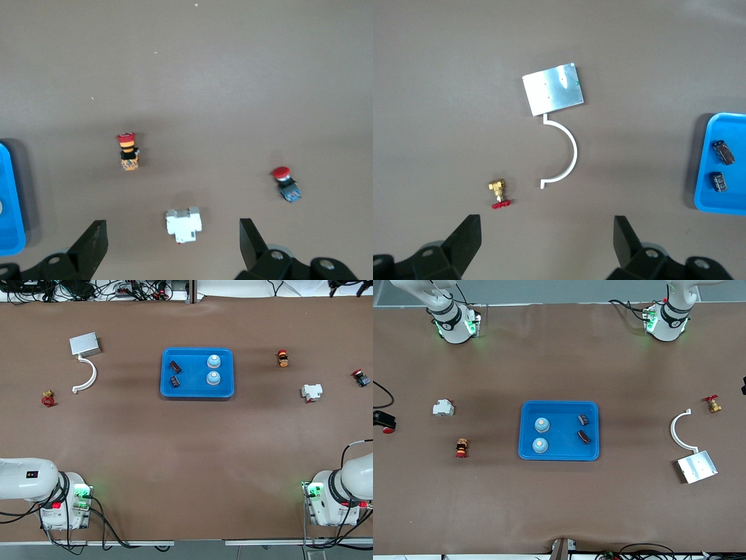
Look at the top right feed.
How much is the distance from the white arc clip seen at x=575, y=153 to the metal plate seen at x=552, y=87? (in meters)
~0.174 m
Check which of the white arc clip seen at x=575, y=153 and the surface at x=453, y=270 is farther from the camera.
the white arc clip seen at x=575, y=153
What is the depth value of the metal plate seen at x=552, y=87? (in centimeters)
~55.1 cm
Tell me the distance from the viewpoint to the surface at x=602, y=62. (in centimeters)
~57.6 cm
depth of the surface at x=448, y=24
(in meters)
~0.571 m
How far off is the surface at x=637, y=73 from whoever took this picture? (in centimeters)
~57.8 cm
